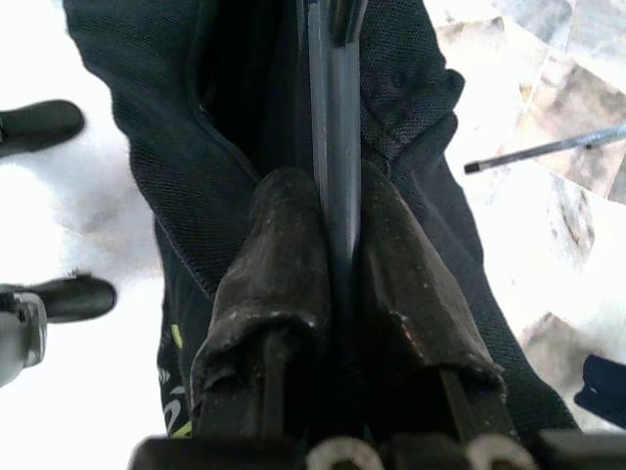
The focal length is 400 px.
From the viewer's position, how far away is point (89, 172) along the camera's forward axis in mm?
644

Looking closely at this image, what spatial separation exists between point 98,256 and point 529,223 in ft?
3.05

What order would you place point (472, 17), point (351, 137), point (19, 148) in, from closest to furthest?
1. point (351, 137)
2. point (19, 148)
3. point (472, 17)

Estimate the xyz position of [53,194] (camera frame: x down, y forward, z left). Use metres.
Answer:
(-0.057, 0.625, 0.413)

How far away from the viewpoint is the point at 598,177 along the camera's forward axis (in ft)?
3.35

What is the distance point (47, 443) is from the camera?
0.61 meters

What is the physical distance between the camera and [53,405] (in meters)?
0.62

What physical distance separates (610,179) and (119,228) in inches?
46.30

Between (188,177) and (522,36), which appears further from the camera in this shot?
(522,36)

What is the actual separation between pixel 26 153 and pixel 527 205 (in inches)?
40.42

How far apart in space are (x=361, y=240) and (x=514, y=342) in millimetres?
68

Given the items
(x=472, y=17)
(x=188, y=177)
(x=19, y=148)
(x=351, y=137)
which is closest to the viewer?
(x=351, y=137)

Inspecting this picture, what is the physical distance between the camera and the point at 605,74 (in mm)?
1043

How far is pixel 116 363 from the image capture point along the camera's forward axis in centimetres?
64.6

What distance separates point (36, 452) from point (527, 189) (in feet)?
3.62

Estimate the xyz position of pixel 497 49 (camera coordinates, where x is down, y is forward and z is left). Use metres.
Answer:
(-0.434, 0.944, -0.444)

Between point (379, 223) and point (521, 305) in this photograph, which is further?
point (521, 305)

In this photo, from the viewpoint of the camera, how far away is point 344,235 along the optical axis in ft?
0.21

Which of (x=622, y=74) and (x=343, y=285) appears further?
(x=622, y=74)

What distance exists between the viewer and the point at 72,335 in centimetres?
62.6

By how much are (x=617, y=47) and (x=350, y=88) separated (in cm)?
136.8

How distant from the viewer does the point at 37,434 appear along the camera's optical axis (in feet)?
2.00

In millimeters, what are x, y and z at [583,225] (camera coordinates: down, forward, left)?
(-11, 999, -690)
